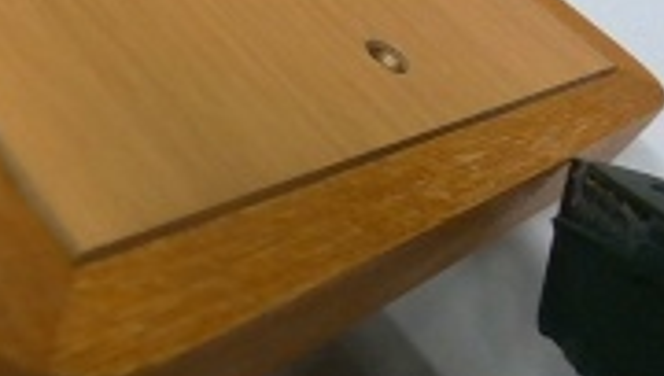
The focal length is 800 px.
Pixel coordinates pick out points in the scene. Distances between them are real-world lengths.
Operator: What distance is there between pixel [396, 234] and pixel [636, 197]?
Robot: approx 2.8 centimetres
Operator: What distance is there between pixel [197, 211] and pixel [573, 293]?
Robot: approx 5.1 centimetres
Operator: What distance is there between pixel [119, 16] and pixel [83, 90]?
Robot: approx 1.1 centimetres
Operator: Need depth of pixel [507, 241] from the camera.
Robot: Depth: 13.0 centimetres.
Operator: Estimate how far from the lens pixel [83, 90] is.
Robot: Approximately 6.2 centimetres.
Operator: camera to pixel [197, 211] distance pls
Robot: I'd estimate 6.0 centimetres.
